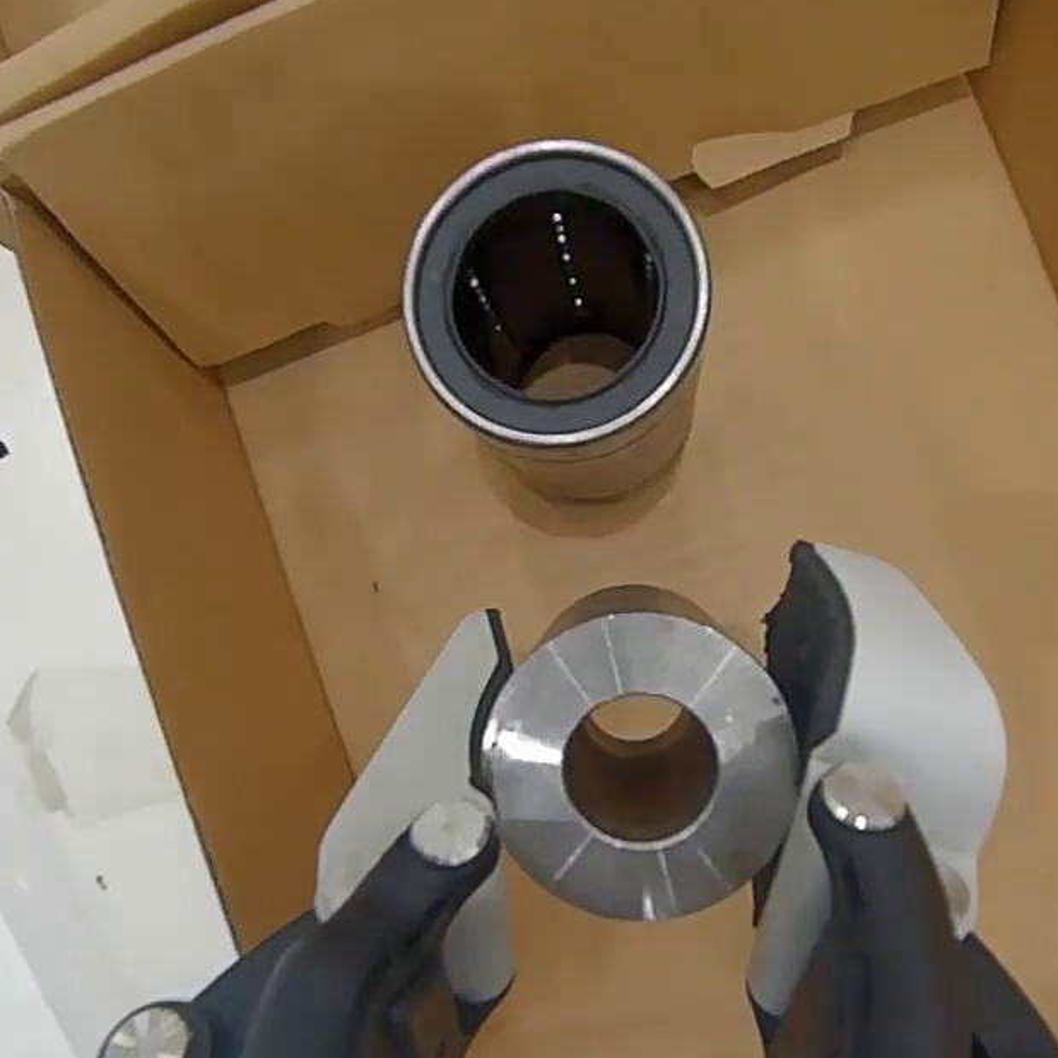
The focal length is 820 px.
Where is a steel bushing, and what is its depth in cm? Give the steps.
Location: (728, 771)
Endpoints: (576, 623), (705, 908)
Span in pixels = sqrt((705 - 576)^2 + (908 - 623)^2) = 313 px
Actual span ≈ 4.0 cm
Depth = focal length * actual span / span in pixels = 820 * 4.0 / 313 = 10.5 cm
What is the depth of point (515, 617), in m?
0.202
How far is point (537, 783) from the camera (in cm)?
10.5
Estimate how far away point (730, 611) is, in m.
0.196
